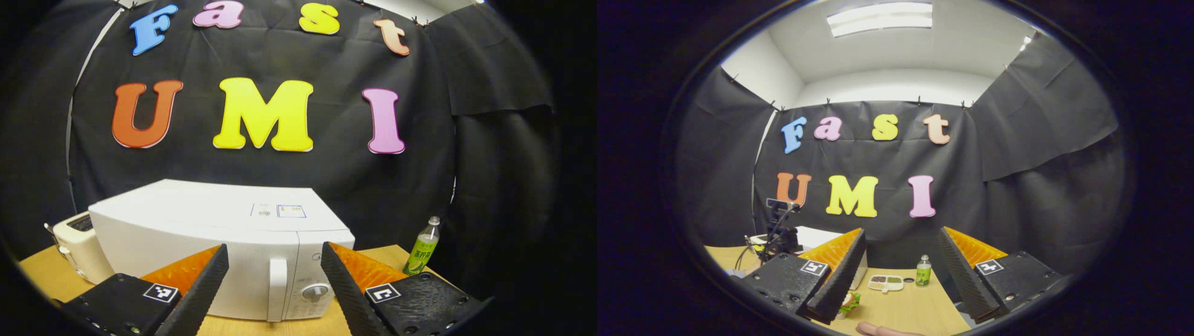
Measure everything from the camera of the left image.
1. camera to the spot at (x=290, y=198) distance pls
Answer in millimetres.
389 mm, roughly.
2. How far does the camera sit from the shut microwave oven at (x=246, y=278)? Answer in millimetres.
Estimated at 194 mm.
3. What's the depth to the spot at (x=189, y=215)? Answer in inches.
It's 9.1 in away.
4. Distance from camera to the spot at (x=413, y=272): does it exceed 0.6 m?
no
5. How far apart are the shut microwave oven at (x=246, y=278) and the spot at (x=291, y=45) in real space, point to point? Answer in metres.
The distance is about 0.783 m.
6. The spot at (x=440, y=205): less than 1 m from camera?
yes
